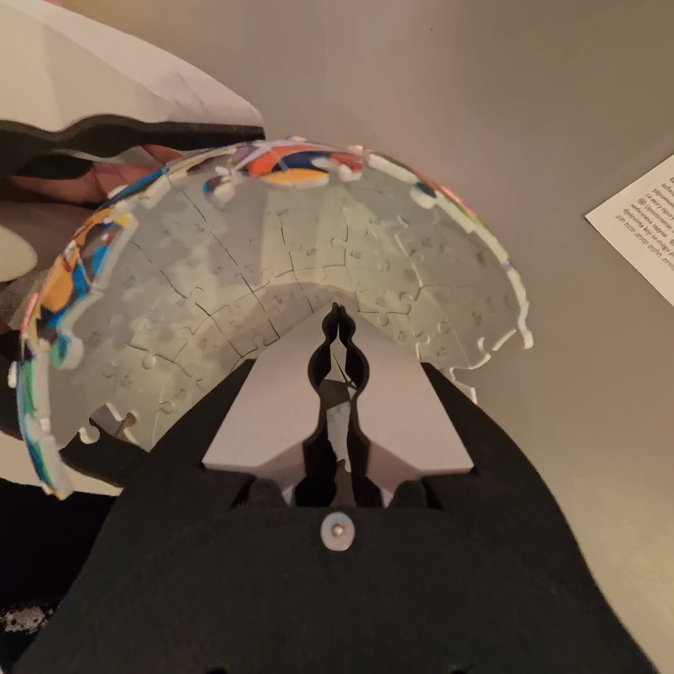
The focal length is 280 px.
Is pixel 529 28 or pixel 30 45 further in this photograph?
pixel 529 28

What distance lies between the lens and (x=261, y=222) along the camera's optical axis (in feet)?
0.295

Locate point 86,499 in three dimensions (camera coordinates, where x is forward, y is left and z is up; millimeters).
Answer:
(183, 162, -105)

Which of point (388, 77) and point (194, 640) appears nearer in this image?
point (194, 640)

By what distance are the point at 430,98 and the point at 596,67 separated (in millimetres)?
72

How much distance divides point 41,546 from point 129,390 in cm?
14.4

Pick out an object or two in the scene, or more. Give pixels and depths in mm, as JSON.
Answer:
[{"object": "pale shell", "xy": [255, 277], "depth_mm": 112}]

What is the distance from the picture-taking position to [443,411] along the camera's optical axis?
3.07 inches

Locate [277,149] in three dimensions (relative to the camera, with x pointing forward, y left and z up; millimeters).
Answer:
(61, 13, 40)

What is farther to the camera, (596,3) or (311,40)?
(311,40)

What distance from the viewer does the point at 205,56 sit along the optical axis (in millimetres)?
193

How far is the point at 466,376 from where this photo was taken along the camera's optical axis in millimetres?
138

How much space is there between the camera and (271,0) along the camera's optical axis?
0.588ft

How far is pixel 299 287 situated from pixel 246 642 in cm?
10.6

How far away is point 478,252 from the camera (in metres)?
0.076

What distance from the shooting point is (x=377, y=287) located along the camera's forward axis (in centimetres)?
11.9

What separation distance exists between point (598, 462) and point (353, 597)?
5.37 inches

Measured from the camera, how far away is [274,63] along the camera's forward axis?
0.177 m
